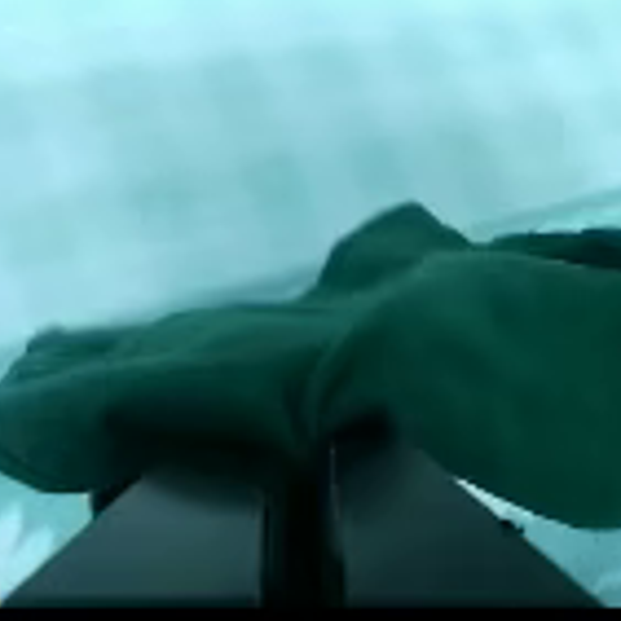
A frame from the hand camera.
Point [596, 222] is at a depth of 76.0 centimetres.
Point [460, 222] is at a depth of 70.9 centimetres.
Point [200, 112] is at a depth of 65.6 centimetres.
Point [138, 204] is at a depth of 61.6 centimetres.
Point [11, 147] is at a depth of 59.5 centimetres.
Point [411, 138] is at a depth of 71.8 centimetres.
